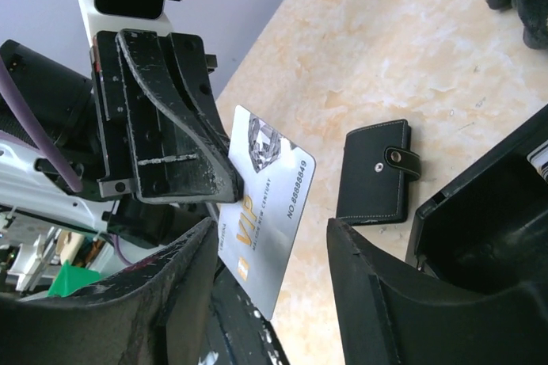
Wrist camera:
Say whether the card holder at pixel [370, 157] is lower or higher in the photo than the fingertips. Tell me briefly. The card holder at pixel [370, 157] is higher in the photo.
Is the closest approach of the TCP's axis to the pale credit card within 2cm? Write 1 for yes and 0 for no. 1
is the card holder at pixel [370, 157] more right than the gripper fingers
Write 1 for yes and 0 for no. 1
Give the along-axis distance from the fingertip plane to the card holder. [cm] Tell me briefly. Approx. 16.0cm.
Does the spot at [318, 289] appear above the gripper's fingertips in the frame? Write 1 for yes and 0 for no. 0.
